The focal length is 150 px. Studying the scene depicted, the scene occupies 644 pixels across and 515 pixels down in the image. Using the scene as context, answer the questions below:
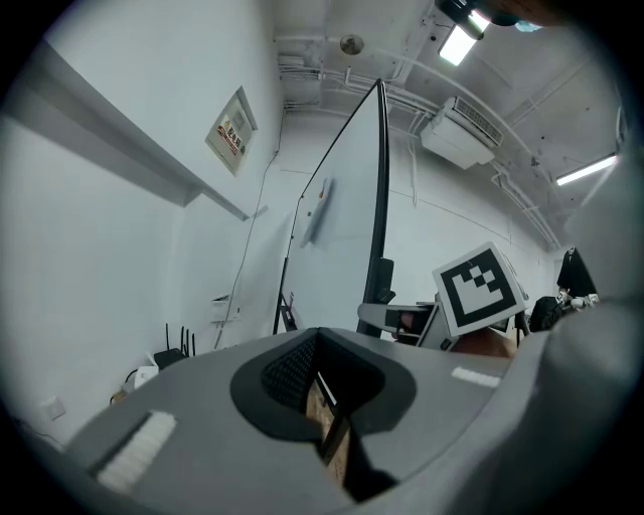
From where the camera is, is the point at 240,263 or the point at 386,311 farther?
the point at 240,263

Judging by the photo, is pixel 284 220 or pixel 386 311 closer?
pixel 386 311

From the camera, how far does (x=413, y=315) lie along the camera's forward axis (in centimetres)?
14.5

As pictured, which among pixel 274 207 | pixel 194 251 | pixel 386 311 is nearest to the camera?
pixel 386 311

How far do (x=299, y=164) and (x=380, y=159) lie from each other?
1.615 metres

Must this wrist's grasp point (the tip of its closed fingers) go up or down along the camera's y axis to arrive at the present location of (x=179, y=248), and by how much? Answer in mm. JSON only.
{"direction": "up", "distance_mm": 93}

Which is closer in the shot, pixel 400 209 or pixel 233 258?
pixel 233 258

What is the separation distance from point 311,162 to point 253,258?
4.117 ft

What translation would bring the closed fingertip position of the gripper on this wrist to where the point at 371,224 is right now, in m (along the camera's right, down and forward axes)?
(0.082, -0.107, 0.143)

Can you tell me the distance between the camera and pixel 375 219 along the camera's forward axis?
0.807 ft

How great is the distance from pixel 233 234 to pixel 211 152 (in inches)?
29.61

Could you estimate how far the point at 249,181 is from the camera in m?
1.231

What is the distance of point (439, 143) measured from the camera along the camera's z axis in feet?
4.501

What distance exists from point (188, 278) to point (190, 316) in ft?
0.923

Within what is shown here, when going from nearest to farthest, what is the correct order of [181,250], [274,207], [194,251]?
1. [181,250]
2. [194,251]
3. [274,207]

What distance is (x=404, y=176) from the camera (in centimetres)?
165.4

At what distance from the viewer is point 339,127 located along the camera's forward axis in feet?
5.356

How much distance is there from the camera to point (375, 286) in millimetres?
224

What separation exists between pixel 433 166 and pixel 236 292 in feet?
9.668

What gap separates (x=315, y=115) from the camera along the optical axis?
1616 millimetres

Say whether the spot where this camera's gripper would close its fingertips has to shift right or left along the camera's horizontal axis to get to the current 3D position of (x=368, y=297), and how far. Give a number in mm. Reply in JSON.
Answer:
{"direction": "right", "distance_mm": 68}

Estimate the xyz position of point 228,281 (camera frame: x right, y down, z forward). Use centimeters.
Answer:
(-86.0, 24.5, 130.7)

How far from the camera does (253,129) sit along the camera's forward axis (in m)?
1.064

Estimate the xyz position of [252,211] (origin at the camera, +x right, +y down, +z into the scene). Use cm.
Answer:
(-68.0, -44.1, 142.4)

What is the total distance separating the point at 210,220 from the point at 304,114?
1.889 meters

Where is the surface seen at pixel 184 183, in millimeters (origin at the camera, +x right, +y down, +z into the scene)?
(-812, -433, 683)

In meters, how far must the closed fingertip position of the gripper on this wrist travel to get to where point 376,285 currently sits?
0.140
